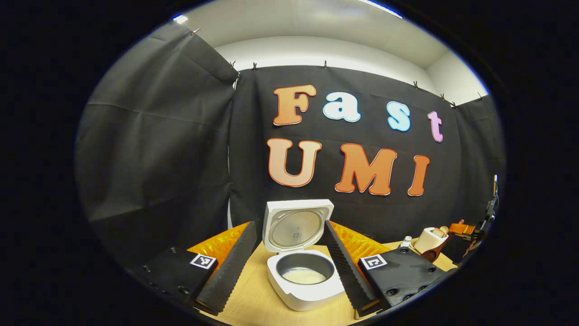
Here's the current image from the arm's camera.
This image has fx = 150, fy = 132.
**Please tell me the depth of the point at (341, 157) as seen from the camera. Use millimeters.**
roughly 778 millimeters

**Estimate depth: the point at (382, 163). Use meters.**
roughly 0.727 meters

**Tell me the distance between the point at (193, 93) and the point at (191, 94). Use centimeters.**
roughly 2.2 centimeters

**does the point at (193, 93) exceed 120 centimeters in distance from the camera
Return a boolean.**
false

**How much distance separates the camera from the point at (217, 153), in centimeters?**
roughly 80.3 centimeters

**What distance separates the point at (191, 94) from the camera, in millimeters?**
roughly 518 millimeters

